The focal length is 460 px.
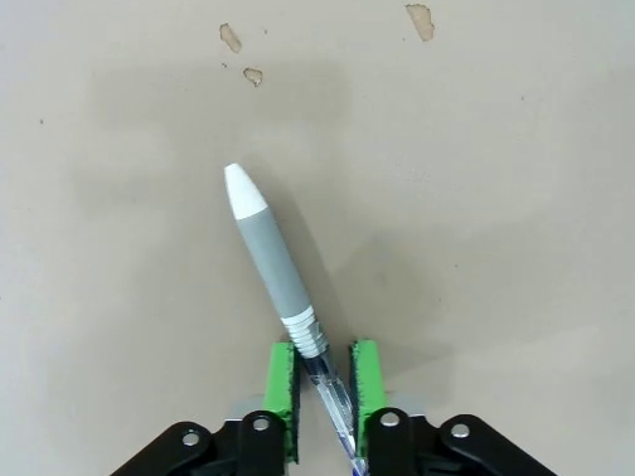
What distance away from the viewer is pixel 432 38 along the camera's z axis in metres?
0.125

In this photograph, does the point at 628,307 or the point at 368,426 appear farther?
the point at 628,307

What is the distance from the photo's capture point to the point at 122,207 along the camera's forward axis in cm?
13.8

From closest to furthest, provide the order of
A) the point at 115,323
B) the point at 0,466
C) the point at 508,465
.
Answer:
the point at 508,465, the point at 115,323, the point at 0,466

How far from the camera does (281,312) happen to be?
0.462 ft

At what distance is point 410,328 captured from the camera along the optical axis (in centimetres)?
15.0

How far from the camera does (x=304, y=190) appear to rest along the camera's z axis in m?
0.138

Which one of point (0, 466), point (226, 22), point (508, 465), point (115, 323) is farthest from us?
point (0, 466)

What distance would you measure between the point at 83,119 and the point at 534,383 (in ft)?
0.616

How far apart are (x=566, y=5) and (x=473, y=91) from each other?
0.155 feet

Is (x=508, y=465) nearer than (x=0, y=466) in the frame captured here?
Yes

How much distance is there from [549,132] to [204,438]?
0.441 feet

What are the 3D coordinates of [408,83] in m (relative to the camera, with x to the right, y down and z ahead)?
(0.027, -0.046, 0.129)

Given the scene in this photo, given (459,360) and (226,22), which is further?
(459,360)

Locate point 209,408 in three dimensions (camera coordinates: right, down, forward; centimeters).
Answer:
(-4.0, 6.4, 15.9)

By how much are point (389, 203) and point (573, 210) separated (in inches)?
2.58

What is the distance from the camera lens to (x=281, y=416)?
110 mm

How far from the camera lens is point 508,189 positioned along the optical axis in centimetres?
13.8

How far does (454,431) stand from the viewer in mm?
97

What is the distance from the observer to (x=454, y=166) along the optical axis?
0.136 metres

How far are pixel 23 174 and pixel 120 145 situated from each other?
1.59 inches

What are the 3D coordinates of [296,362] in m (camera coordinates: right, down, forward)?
(-0.007, 0.041, 0.147)

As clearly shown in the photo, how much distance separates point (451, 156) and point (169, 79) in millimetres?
89
